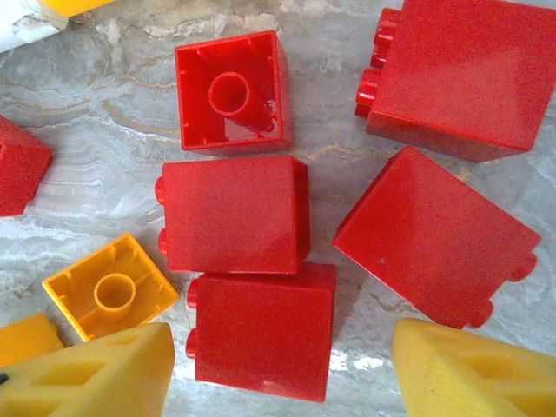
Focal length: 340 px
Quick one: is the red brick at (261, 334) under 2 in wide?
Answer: Yes.
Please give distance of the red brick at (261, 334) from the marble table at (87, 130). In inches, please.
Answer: 4 in.
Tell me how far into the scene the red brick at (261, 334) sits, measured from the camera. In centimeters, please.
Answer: 9 cm.
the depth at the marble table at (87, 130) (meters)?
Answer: 0.14 m.
